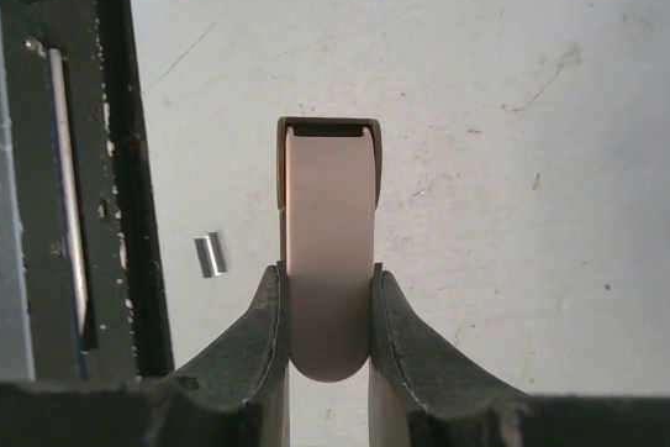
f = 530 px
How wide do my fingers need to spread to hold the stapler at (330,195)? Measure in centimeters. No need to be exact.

2 centimetres

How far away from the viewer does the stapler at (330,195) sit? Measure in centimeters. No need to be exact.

13 centimetres

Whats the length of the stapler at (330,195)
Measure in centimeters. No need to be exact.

7 centimetres

